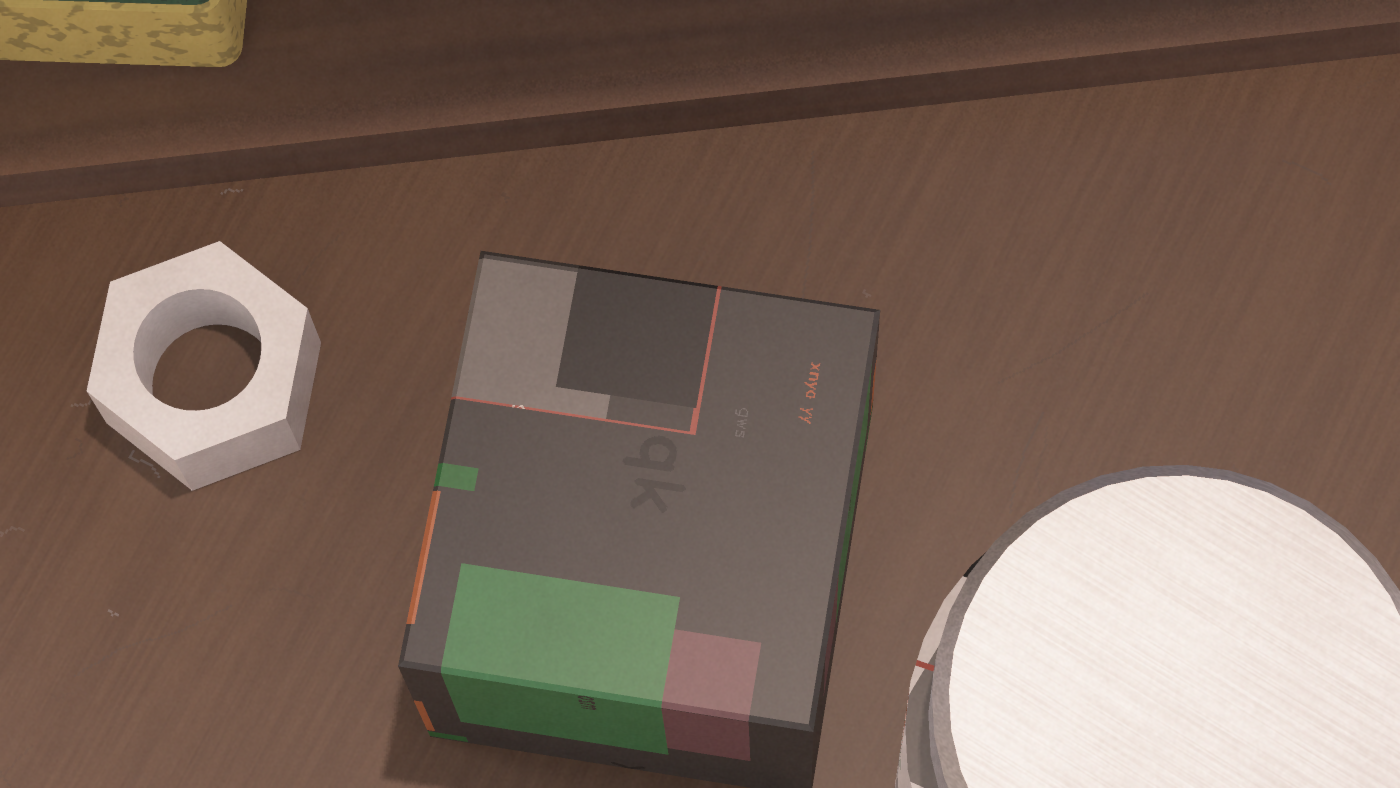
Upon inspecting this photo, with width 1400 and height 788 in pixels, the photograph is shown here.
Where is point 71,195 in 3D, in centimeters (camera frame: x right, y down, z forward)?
(-10.4, -3.3, 56.3)

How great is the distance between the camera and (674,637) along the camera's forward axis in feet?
1.60

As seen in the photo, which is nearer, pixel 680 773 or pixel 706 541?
pixel 706 541

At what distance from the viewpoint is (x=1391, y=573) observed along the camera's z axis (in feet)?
1.77

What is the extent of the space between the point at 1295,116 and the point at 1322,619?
165mm

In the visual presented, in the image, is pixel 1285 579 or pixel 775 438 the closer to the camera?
pixel 1285 579

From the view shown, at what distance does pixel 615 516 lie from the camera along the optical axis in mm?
494

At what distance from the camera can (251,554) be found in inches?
21.44

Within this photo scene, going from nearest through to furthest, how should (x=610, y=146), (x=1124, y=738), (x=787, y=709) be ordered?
(x=1124, y=738), (x=787, y=709), (x=610, y=146)

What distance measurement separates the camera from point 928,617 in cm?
53.9

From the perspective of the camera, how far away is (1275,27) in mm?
554

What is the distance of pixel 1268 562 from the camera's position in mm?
420

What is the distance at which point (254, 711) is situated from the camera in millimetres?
536

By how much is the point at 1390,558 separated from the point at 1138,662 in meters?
0.14

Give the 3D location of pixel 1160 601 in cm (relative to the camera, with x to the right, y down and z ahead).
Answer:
(5.7, 2.6, 41.9)

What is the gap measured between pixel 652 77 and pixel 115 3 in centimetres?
8.7

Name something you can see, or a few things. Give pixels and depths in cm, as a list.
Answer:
- box (642, 522): 49.4 cm

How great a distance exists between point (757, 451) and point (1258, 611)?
0.332ft
